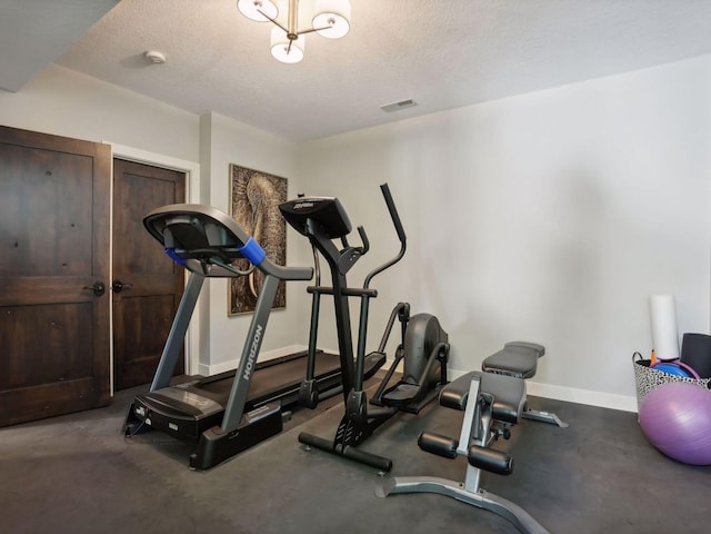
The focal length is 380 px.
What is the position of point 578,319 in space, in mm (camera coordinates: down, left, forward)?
(475, -2006, 3391)

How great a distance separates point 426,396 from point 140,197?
3328 millimetres

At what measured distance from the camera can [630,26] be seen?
2.54 metres

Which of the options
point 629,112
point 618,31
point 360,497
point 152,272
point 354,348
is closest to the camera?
point 360,497

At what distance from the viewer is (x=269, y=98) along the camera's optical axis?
3.74 metres

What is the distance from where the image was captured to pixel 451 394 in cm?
205

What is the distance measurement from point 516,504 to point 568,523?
232 mm

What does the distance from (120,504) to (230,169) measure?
10.9 feet

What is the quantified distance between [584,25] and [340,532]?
3.36 metres

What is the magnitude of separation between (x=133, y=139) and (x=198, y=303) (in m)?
1.76

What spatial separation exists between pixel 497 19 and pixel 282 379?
3.15 meters

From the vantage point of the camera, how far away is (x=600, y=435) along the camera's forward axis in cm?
274

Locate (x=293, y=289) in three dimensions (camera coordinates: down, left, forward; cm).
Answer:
(31, 85, 520)

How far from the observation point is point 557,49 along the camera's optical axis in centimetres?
283

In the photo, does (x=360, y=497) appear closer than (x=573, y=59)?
Yes

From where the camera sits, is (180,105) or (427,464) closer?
(427,464)

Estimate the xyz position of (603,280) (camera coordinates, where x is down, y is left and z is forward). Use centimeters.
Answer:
(12, -217, 329)

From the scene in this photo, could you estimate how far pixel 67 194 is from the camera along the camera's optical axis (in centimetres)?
304

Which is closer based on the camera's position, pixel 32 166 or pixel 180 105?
pixel 32 166

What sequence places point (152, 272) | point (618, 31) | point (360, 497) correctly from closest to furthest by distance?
point (360, 497) < point (618, 31) < point (152, 272)

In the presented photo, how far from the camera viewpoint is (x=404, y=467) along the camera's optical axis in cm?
229

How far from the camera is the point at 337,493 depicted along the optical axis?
2033 mm

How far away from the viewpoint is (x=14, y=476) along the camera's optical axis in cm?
213
